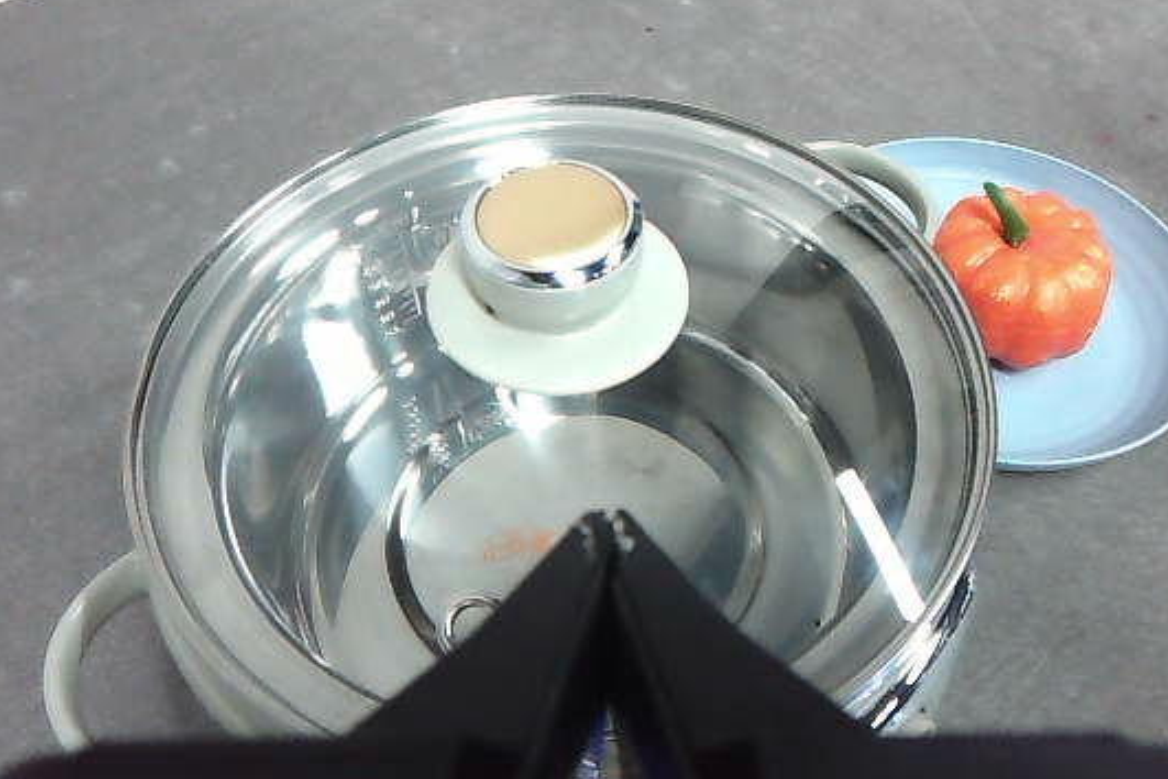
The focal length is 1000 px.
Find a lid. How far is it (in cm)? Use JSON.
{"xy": [348, 489], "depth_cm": 35.7}
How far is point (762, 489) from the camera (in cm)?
37.1
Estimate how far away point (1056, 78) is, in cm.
58.1
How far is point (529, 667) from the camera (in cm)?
8.9
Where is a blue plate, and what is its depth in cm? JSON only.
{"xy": [1096, 406], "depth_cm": 43.3}
